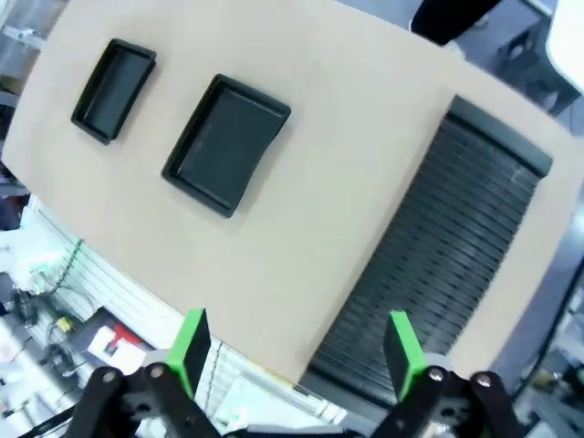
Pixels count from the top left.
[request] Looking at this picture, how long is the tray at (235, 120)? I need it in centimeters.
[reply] Approximately 18.7 cm
